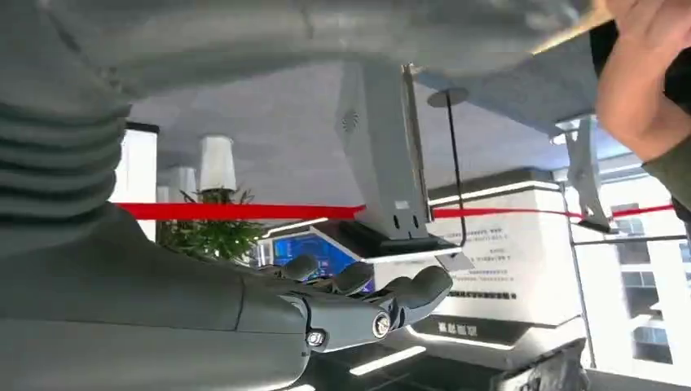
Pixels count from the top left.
Quick one: depth of the spot at pixel (x=122, y=191) in feet? Roughly is fine. Just the number.
8

Between the spot at pixel (x=208, y=127) and the spot at pixel (x=361, y=155), which is at greater depth?
spot at pixel (x=208, y=127)

How far is the spot at pixel (x=181, y=209) from where the picture was taken in feet? Roughly is fine. Just the number.
3

What's the length of the vector from the spot at pixel (x=208, y=127) to the spot at pixel (x=181, y=209) in feet? Roughly is fine. Just the number.
6

I want to know how far the spot at pixel (x=149, y=131) is from the camera. (Unit: feet) Roughly is fine. Just the number.
8

From where this photo was taken, how far away is the spot at pixel (x=219, y=143) in feet? Roughly is fine. Just the number.
9

Roughly how far is the spot at pixel (x=361, y=155) from the spot at pixel (x=122, y=191) in the actual scene in feet? Roughly is fine. Just the number.
6

The spot at pixel (x=587, y=195) — depth in feet? Roughly is fine. Just the number.
10

